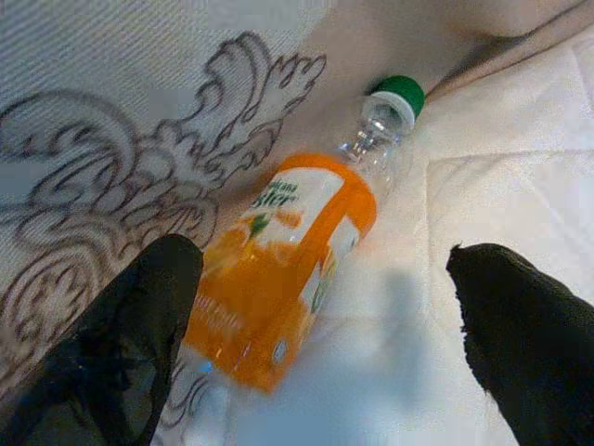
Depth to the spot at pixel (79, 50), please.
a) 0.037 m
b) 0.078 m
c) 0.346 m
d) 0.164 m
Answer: b) 0.078 m
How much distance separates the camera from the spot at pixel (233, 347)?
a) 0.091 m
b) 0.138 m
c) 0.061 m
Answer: b) 0.138 m
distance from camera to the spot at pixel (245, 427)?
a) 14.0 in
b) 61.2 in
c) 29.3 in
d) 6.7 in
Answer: d) 6.7 in
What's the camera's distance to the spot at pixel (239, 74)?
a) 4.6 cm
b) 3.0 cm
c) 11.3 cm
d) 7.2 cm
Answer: c) 11.3 cm
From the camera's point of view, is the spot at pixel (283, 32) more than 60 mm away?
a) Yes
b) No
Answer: a) Yes
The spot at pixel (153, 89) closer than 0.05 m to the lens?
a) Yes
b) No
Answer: b) No
